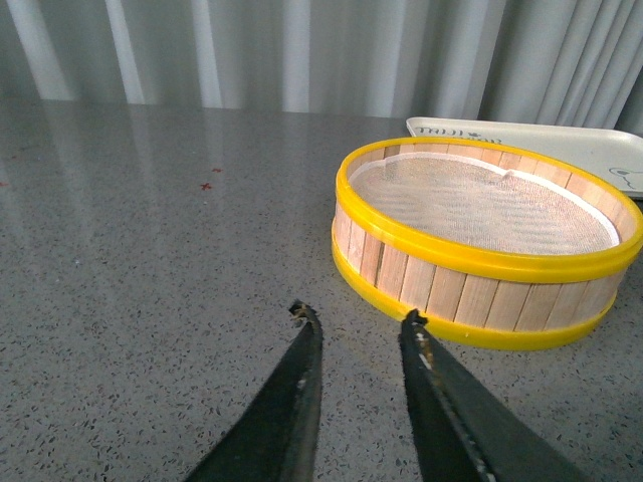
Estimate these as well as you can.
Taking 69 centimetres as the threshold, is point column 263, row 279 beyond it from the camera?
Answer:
no
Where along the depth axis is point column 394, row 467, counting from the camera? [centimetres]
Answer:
Estimated at 18.2 centimetres.
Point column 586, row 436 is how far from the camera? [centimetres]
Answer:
20.0 centimetres or so.
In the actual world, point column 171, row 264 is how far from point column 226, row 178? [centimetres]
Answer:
It's about 17.7 centimetres.
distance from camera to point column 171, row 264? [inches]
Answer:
It's roughly 12.1 inches from the lens.
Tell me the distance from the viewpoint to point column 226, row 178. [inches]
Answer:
Roughly 18.1 inches from the viewpoint.
